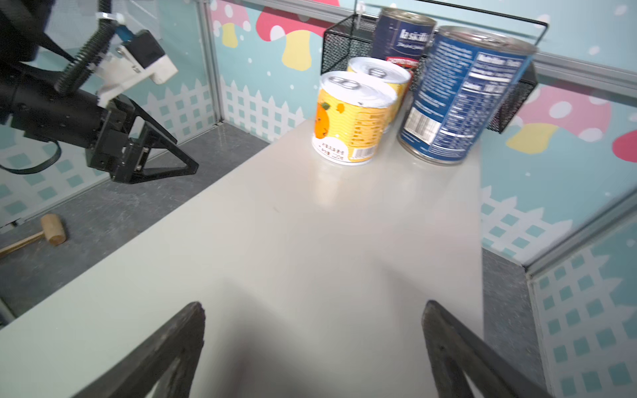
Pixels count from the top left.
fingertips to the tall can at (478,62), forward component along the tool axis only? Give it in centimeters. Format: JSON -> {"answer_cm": 15.1}
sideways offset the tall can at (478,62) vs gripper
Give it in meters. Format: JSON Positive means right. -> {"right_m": 0.143}
